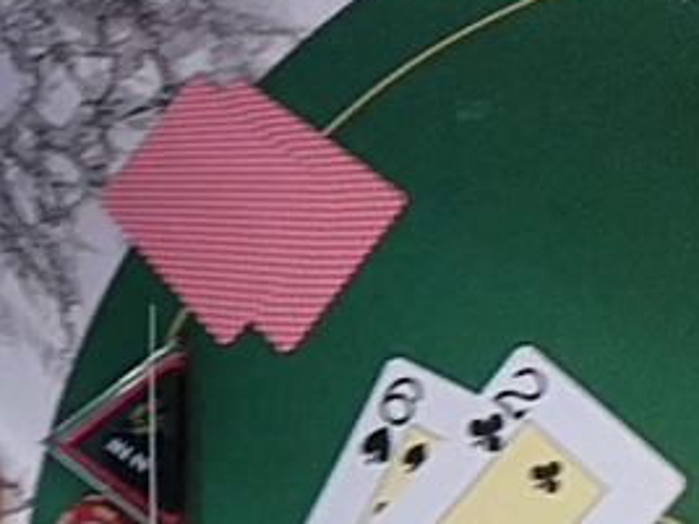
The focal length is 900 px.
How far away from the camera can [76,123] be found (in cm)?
35.9

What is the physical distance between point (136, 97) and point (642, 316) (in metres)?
0.21

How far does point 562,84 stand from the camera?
0.28 m

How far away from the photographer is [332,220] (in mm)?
297

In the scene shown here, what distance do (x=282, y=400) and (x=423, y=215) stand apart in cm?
7.4

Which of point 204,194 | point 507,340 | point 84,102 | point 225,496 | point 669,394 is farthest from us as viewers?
point 84,102

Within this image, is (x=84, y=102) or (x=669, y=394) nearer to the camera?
(x=669, y=394)

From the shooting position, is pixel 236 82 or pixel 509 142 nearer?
pixel 509 142

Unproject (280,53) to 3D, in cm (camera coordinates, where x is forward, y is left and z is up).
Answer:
(32.5, 2.4, 7.6)

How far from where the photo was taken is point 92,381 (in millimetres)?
321

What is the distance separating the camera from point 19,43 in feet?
1.27

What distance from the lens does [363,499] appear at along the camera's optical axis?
26.8cm

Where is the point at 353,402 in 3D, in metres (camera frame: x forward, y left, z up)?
(0.278, -0.002, -0.043)

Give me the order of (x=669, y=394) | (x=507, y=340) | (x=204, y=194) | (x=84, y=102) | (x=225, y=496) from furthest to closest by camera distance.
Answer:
1. (x=84, y=102)
2. (x=204, y=194)
3. (x=225, y=496)
4. (x=507, y=340)
5. (x=669, y=394)

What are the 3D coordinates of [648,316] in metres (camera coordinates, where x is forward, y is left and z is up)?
(0.249, -0.086, -0.015)

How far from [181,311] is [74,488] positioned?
7.7 cm

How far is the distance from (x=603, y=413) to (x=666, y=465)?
0.02 meters

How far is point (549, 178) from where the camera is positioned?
27.1 cm

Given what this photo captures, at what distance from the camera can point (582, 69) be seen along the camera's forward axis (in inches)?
10.79

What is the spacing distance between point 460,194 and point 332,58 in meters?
0.07

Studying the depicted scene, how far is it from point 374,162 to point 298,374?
73 mm

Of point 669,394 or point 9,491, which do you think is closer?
point 669,394

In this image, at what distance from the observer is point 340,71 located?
31.0 cm
